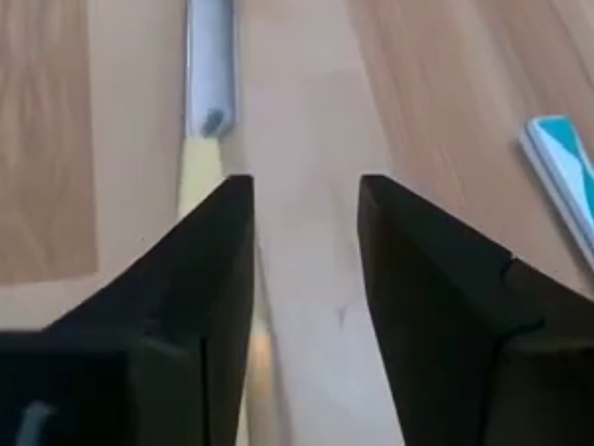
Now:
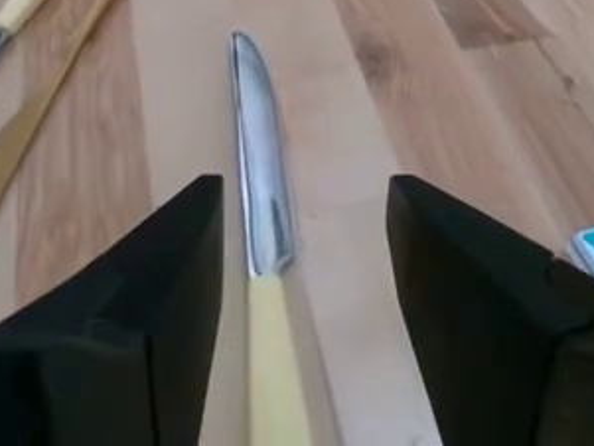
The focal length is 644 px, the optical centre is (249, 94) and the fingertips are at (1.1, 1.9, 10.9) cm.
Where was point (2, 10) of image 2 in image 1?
out of view
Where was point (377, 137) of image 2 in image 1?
[338, 9]
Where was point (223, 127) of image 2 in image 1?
out of view
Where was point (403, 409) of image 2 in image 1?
[334, 280]
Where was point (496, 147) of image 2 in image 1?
[459, 30]
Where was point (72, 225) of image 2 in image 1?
out of view
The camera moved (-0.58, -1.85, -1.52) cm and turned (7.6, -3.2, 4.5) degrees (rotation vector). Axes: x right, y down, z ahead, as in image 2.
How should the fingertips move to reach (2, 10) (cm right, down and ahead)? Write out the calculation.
In image 1: out of view, so can't triangulate
Depth by eye ≈ 26.8 cm
Right of the camera = (x - centre x) × depth / focal length = (2 - 249) × 26.8 / 644 = -10.3 cm
Down from the camera = (y - centre y) × depth / focal length = (10 - 94) × 26.8 / 644 = -3.5 cm
From the fingertips = (right, down, depth) - fingertips = (-10.3, -3.5, 26.8) - (1.1, 1.9, 10.9) = (-11.4, -5.4, 15.9) cm
Between the fingers? no
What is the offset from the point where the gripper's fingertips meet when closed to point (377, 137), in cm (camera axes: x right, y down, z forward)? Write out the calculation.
In image 1: (338, 9)
Lens distortion: small
With the camera's turn undone = (338, 9) rotated by (-7.6, 3.2, -4.5) degrees = (370, 86)
Parallax in y = 86 - 137 = -51 px
Pixels from centre = 86 - 94 = -8 px
Depth = (focal length × move down - pixels from centre × move ahead) / parallax = (644 × (-1.85) - (-8) × (-1.52)) / (-51) = (-1191.4 - 12.16) / (-51) = -1203.56 / (-51) = 23.6 cm
Right of the camera = (x - centre x) × depth / focal length = (377 - 249) × 23.6 / 644 = 4.7 cm
Down from the camera = (y - centre y) × depth / focal length = (137 - 94) × 23.6 / 644 = 1.6 cm
From the fingertips = (right, down, depth) - fingertips = (4.7, 1.6, 23.6) - (1.1, 1.9, 10.9) = (3.6, -0.3, 12.7) cm
Between the fingers? no
